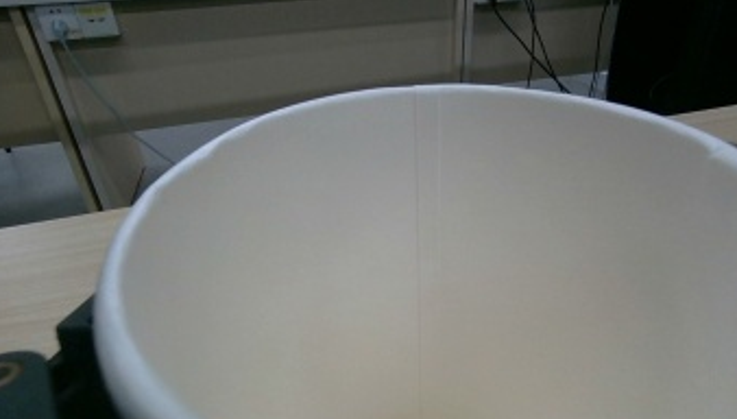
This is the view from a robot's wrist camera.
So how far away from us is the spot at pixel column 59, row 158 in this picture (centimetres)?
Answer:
Somewhere near 199.3 cm.
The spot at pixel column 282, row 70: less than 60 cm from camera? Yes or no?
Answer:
No
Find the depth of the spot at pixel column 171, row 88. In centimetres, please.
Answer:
It's 137.7 cm away.
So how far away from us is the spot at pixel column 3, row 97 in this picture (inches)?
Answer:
50.8 in.
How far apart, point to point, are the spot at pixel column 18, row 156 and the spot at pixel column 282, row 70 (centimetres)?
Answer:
That's roughly 137.9 cm.
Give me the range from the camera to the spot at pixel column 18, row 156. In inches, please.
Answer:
80.2 in, roughly.
